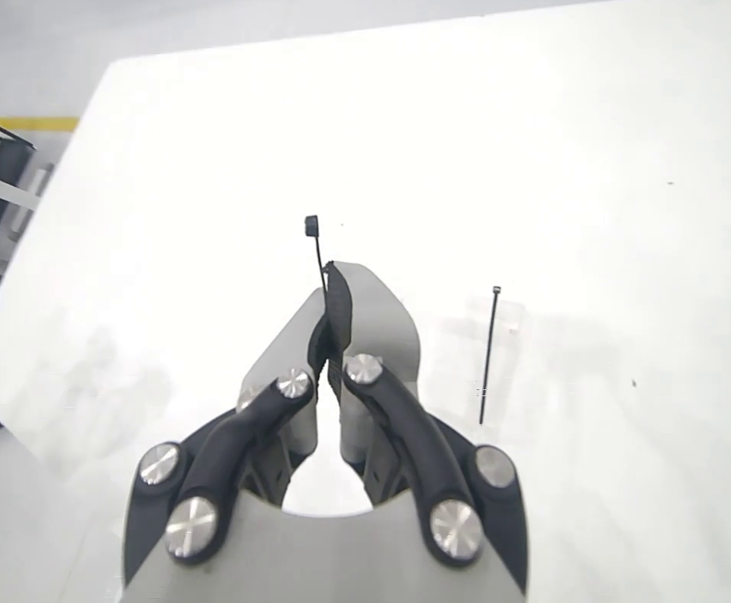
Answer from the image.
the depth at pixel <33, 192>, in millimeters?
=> about 1739 millimeters
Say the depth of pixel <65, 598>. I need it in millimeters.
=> about 1178 millimeters
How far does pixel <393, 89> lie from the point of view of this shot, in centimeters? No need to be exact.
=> about 34 centimeters
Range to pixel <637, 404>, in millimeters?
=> about 226 millimeters
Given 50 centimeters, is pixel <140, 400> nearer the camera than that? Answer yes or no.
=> yes
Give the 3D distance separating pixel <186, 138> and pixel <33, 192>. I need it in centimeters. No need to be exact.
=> about 213 centimeters
